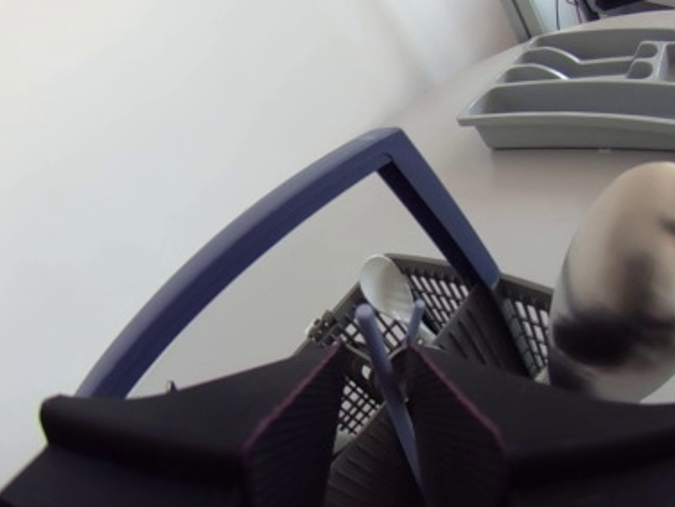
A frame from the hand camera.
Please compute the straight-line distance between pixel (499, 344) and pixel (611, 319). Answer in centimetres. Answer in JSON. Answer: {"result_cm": 11.8}
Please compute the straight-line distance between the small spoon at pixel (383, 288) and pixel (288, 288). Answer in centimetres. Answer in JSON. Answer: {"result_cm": 31.5}
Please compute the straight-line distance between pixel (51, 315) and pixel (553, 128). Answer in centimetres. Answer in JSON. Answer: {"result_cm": 72.3}
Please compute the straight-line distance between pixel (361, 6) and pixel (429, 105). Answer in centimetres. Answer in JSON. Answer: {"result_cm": 27.2}
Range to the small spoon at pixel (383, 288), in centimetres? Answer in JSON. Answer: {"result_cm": 23.0}
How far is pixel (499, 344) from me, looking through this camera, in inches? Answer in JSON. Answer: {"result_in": 7.2}
